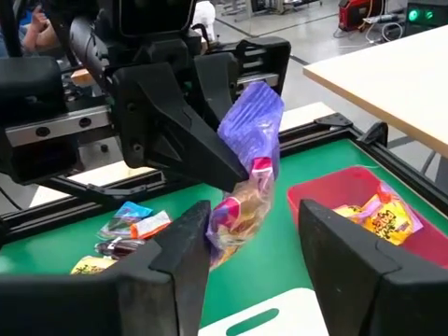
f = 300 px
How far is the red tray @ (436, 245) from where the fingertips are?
330 millimeters.
